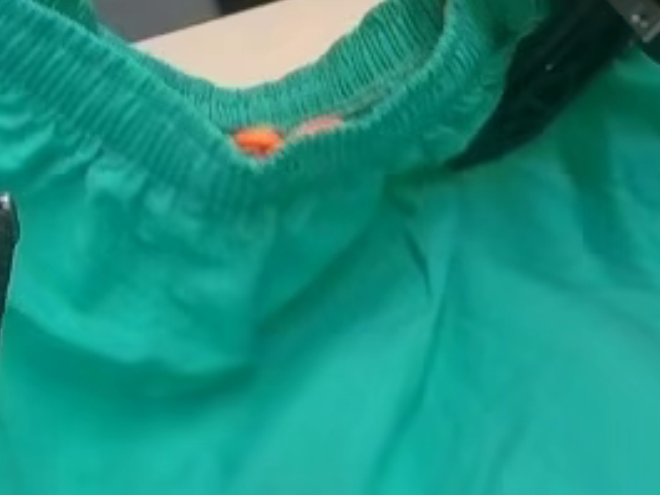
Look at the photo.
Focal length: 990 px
I'm wondering how far the surface at (474, 65) is from the surface at (359, 113).
Answer: 36 millimeters
What distance separates the surface at (38, 108) from the surface at (68, 493)?
Answer: 105 millimeters
Quick one: depth of the surface at (474, 65)?
Answer: 284 millimeters
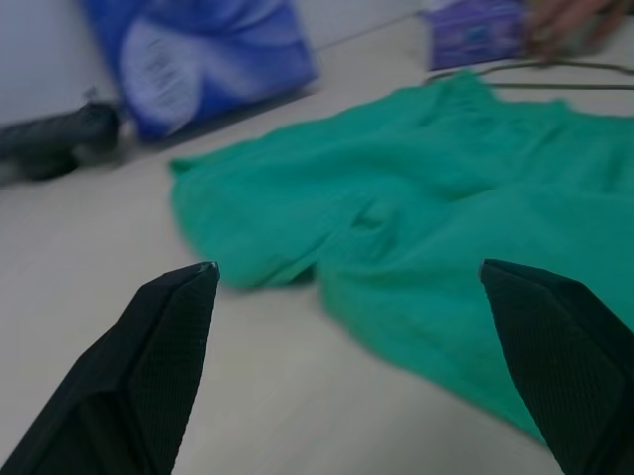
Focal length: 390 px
I'm wondering how far the surface at (357, 225) is from the shorts seen at (416, 228).
Answer: 37 millimeters
What distance separates the surface at (352, 174) from the surface at (175, 29)?
Answer: 295 millimeters
Quick one: depth of the shorts seen at (416, 228)?
Answer: 242 millimeters
